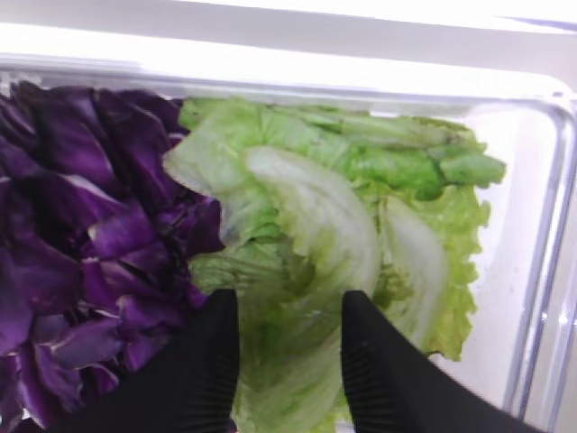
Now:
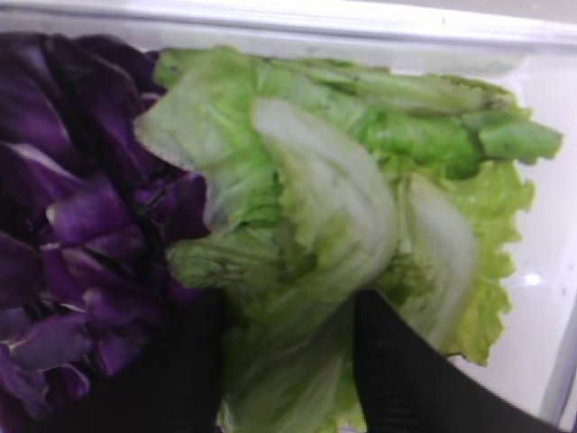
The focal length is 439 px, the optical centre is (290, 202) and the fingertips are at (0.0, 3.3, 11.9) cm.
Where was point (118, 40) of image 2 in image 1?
[151, 92]
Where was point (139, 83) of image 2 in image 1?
[167, 125]
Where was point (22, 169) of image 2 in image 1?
[73, 195]
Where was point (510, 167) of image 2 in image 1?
[471, 190]
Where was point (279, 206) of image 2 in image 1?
[276, 224]
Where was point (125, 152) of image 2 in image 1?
[154, 181]
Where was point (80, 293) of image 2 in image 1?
[114, 300]
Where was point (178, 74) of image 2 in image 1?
[199, 118]
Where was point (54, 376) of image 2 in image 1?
[86, 375]
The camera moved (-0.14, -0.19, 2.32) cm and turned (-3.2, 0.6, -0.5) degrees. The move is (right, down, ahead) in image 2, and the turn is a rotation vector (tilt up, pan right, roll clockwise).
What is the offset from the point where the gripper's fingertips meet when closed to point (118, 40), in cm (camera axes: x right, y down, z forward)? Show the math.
In image 1: (151, 92)
Lens distortion: small
Without the rotation = (151, 92) rotated by (3.2, -0.6, 0.5) degrees = (145, 64)
Parallax in x = 145 - 118 = 27 px
Pixels from centre = 145 - 290 = -145 px
Depth = (focal length * move right - pixels from centre * move ahead) / parallax = (439 * (-0.14) - (-145) * 2.32) / 27 = (-61.46 - (-336.4)) / 27 = 274.94 / 27 = 10.2 cm
Right of the camera = (x - centre x) * depth / focal length = (118 - 290) * 10.2 / 439 = -4.0 cm
Down from the camera = (y - centre y) * depth / focal length = (40 - 202) * 10.2 / 439 = -3.8 cm
Offset = (right, down, depth) - fingertips = (-4.0, -3.8, 10.2) - (0.0, 3.3, 11.9) = (-4.0, -7.1, -1.7) cm
Would closing now pinch that exact spot? no
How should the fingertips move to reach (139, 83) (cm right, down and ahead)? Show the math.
In image 1: (167, 125)
Lens distortion: small
Without the rotation = (167, 125) rotated by (3.2, -0.6, 0.5) degrees = (161, 98)
Parallax in x = 161 - 139 = 22 px
Pixels from centre = 161 - 290 = -129 px
Depth = (focal length * move right - pixels from centre * move ahead) / parallax = (439 * (-0.14) - (-129) * 2.32) / 22 = (-61.46 - (-299.28)) / 22 = 237.82 / 22 = 10.8 cm
Right of the camera = (x - centre x) * depth / focal length = (139 - 290) * 10.8 / 439 = -3.7 cm
Down from the camera = (y - centre y) * depth / focal length = (83 - 202) * 10.8 / 439 = -2.9 cm
Offset = (right, down, depth) - fingertips = (-3.7, -2.9, 10.8) - (0.0, 3.3, 11.9) = (-3.7, -6.2, -1.1) cm
Would closing now pinch that exact spot? no
